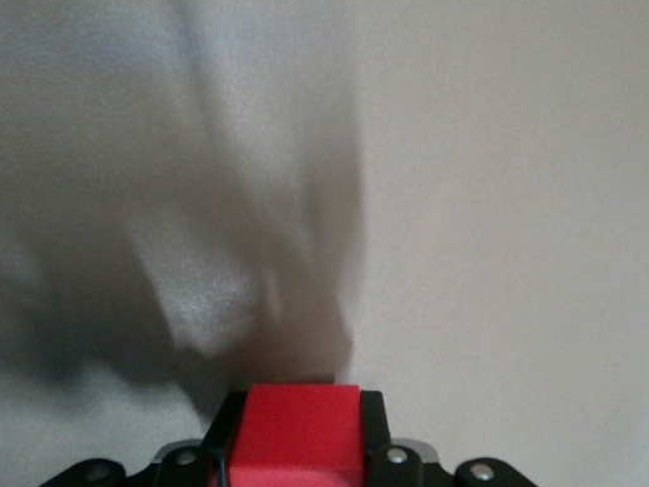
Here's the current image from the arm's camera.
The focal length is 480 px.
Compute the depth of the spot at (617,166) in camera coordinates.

The camera is 16.8 cm from the spot at (617,166).

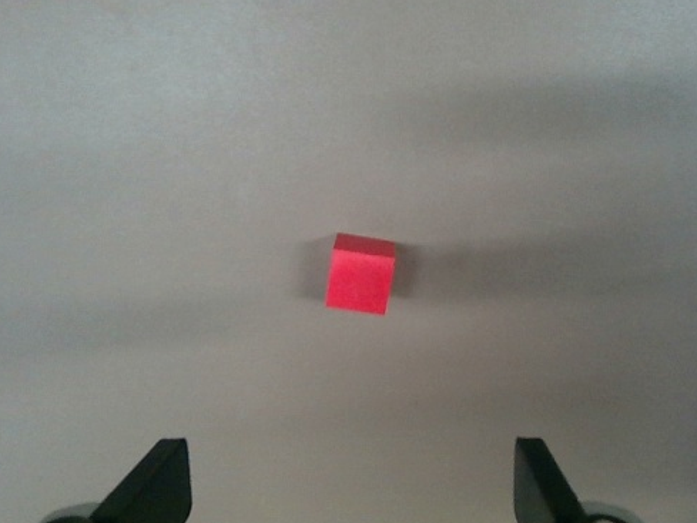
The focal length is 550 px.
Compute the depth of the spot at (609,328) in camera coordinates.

The camera is 32.7 cm from the spot at (609,328).

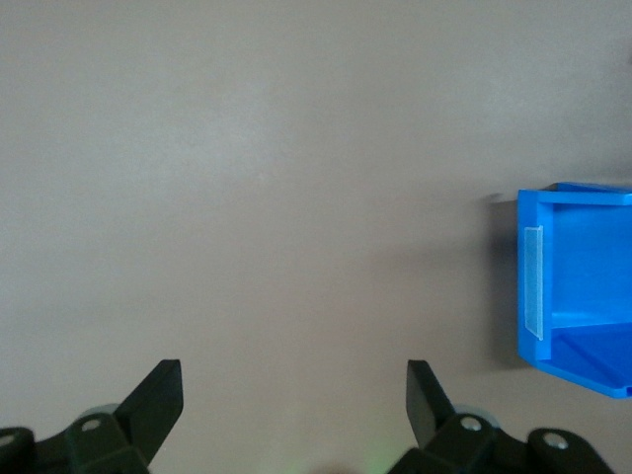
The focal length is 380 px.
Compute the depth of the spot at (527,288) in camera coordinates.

The camera is 53.8 cm from the spot at (527,288).

